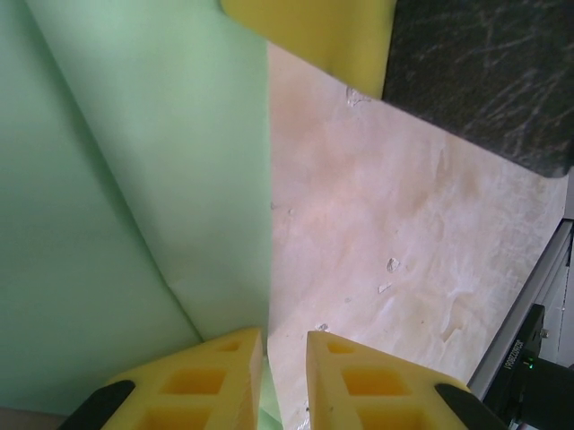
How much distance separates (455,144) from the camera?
174mm

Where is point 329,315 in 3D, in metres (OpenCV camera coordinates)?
(0.017, 0.033, 0.121)

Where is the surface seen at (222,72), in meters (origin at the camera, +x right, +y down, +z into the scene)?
(-0.013, -0.032, 0.077)

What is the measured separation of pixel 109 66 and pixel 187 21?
19mm

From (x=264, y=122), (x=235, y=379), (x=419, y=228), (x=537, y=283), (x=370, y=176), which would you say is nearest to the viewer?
(x=235, y=379)

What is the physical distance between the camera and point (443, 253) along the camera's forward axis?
0.605ft

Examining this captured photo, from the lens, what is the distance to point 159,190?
6.9 centimetres

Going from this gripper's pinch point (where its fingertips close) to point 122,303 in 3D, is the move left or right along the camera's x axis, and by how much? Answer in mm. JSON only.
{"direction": "left", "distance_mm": 32}

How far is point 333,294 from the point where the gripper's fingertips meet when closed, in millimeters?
33

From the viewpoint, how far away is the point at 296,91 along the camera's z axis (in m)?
0.10

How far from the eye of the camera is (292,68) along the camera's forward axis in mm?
93

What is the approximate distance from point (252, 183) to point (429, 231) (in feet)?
0.37

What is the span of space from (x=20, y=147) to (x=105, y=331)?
36 millimetres

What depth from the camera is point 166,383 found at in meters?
0.07

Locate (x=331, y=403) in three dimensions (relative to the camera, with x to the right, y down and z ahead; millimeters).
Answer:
(8, 31, 59)

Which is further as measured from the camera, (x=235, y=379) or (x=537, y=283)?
(x=537, y=283)

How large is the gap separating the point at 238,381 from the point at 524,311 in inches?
15.56

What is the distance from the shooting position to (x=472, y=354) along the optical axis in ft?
0.82

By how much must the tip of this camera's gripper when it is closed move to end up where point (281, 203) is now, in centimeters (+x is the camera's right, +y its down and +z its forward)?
(-0.1, -3.8, 0.3)

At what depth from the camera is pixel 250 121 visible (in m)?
0.09

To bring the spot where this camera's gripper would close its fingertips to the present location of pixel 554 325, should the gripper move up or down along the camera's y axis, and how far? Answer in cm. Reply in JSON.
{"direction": "down", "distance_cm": 13.3}

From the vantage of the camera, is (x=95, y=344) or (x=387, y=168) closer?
(x=95, y=344)

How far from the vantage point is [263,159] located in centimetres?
8.9

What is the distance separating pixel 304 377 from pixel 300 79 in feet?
0.30

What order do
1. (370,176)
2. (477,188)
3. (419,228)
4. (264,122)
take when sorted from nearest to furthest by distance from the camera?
(264,122) < (370,176) < (419,228) < (477,188)

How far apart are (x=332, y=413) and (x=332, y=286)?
6.4cm

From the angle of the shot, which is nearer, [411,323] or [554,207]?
[411,323]
